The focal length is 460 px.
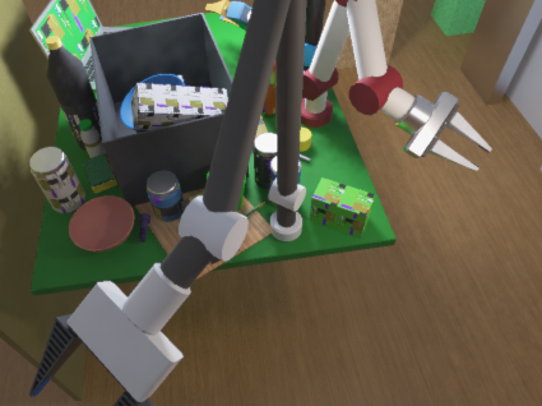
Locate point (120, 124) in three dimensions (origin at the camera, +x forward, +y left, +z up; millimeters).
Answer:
(1245, 419, 218)

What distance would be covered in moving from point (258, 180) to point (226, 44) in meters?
0.606

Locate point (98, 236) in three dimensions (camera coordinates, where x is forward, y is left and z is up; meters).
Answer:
(1.021, 0.392, -0.077)

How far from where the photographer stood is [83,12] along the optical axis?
1415 mm

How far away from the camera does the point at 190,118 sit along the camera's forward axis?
965mm

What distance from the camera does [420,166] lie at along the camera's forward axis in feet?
7.053

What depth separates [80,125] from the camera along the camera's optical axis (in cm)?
106.7

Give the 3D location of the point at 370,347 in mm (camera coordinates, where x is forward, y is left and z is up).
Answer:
(1654, -333, -493)

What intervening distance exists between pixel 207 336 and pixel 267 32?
4.468 feet

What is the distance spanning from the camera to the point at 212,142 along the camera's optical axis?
998 mm

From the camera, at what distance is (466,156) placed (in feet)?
7.171

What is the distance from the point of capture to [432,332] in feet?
5.550

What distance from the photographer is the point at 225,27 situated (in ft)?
5.013

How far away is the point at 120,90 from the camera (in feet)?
4.180
